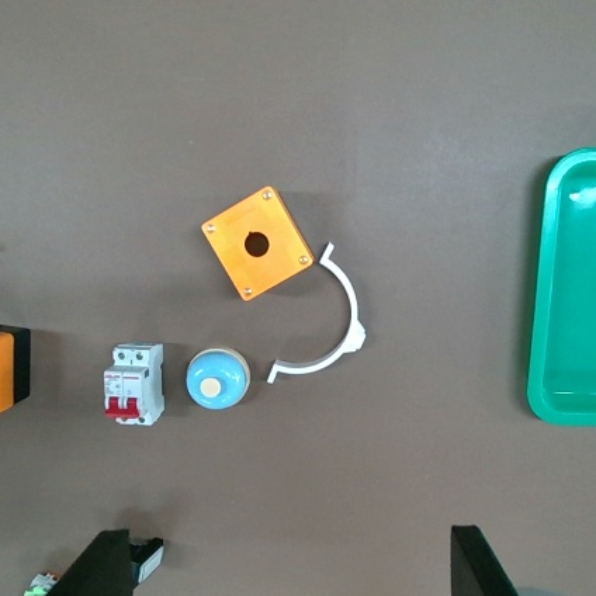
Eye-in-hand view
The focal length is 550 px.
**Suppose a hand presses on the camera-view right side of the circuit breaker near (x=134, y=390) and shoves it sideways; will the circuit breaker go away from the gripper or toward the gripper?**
away from the gripper

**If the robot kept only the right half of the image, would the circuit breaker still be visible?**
no

